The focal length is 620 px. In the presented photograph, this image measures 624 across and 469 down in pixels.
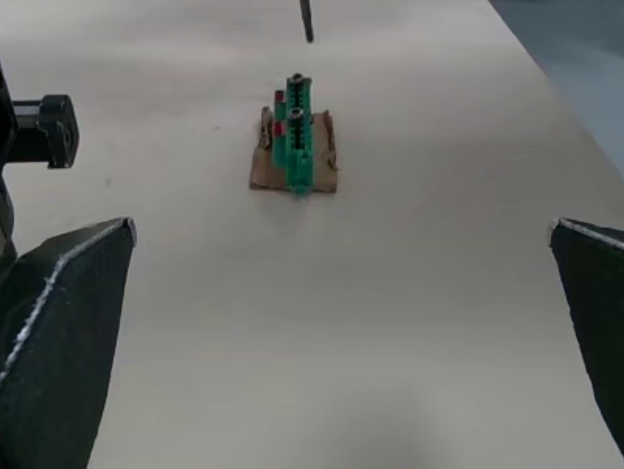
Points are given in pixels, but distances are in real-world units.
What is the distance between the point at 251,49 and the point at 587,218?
145mm

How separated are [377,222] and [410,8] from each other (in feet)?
0.469

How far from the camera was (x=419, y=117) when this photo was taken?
0.733ft

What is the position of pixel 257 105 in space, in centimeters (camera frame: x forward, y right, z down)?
(22.4, -2.0, -4.8)

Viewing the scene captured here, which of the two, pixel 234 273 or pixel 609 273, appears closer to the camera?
pixel 609 273

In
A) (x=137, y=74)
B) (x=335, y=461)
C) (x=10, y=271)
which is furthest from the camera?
(x=137, y=74)

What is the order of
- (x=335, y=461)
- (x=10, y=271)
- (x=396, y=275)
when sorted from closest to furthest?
1. (x=10, y=271)
2. (x=335, y=461)
3. (x=396, y=275)

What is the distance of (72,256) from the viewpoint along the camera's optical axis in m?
0.077

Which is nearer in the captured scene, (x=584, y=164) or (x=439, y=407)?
(x=439, y=407)

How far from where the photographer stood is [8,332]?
63 mm

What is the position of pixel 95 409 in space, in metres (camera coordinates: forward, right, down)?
(0.083, -0.029, 0.023)

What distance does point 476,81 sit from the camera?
242 millimetres

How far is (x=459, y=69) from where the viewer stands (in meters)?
0.248

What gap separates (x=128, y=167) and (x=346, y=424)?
10.9cm

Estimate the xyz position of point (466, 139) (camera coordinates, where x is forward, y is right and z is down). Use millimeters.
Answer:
(216, 54, -34)

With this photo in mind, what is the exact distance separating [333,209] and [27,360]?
0.133 meters

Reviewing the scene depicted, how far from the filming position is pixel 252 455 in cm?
13.5

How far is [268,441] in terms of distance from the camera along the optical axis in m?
0.137

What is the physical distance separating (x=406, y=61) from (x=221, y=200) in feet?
0.355

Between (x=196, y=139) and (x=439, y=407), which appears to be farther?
(x=196, y=139)

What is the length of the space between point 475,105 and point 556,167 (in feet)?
0.133

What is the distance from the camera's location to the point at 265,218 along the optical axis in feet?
0.608

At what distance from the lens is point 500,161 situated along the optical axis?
20.8cm
